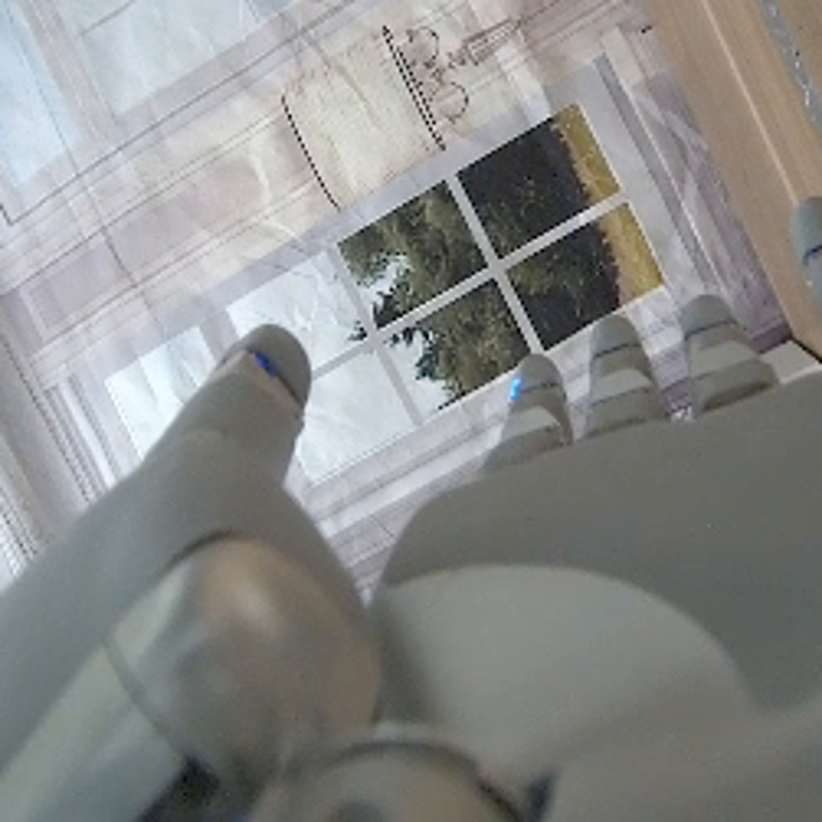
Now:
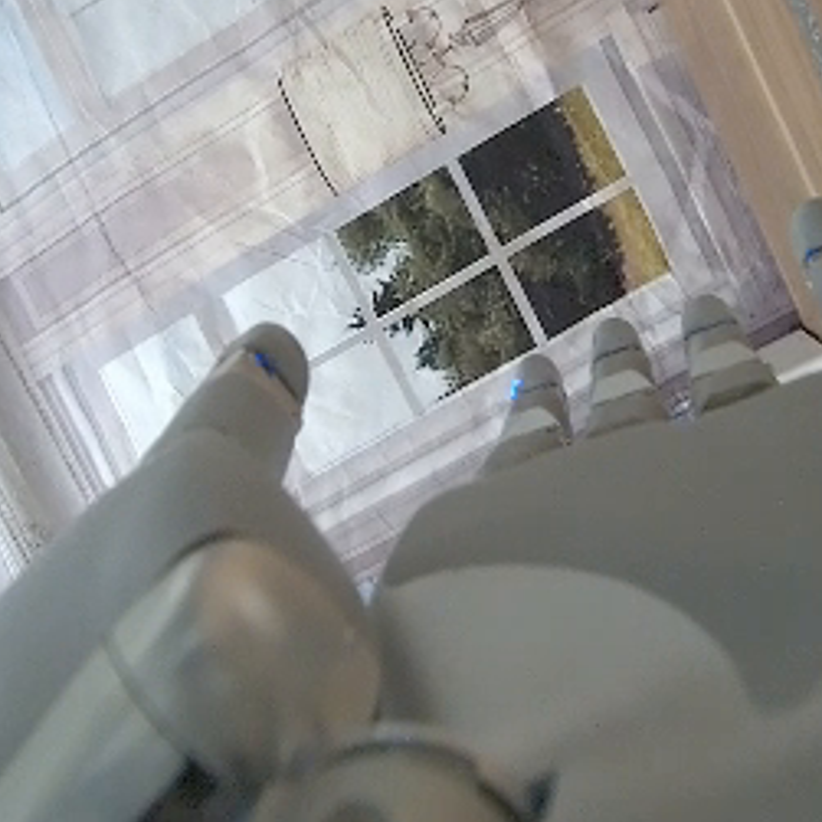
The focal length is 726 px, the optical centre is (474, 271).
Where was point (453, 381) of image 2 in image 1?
[452, 391]
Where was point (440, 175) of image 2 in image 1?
[439, 190]
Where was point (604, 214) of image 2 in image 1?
[599, 228]
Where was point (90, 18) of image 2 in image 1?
[98, 36]
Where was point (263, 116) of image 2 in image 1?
[267, 132]
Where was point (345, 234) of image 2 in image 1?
[347, 247]
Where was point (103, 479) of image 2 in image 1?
[106, 484]
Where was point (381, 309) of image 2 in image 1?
[382, 321]
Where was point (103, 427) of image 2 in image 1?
[108, 437]
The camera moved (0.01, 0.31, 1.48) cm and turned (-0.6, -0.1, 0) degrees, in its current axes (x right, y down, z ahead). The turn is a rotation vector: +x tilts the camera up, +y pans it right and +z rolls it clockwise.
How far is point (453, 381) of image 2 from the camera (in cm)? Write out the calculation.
Same point in image 1: (452, 391)
Lens distortion: small, but non-square pixels can throw off triangulation
Estimated depth ≈ 59.4 cm
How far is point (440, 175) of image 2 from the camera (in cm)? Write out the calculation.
Same point in image 1: (439, 190)
Lens distortion: small
Without the rotation = (439, 190) rotated by (0.6, 0.1, 0) degrees = (440, 182)
Shift in y = 182 − 175 = 7 px, too small to triangulate
Estimated depth ≈ 58.5 cm
